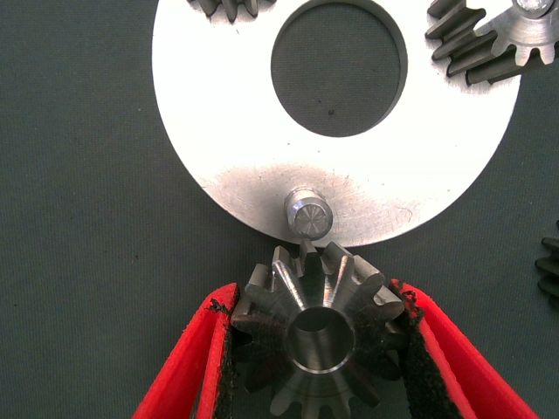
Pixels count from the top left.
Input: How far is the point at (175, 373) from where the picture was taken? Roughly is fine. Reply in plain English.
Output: 64 millimetres.
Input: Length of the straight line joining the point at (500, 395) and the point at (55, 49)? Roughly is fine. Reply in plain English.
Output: About 167 millimetres apart.
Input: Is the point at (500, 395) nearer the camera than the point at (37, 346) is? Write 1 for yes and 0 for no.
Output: 1
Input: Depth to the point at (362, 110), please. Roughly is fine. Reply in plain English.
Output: About 129 millimetres from the camera.
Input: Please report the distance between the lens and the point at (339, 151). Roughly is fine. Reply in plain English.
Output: Roughly 126 millimetres.
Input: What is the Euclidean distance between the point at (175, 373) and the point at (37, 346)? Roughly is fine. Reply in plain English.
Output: I'd say 117 millimetres.
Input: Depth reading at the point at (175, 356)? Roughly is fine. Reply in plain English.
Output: 66 millimetres from the camera.
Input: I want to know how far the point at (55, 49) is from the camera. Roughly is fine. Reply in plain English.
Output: 123 millimetres from the camera.
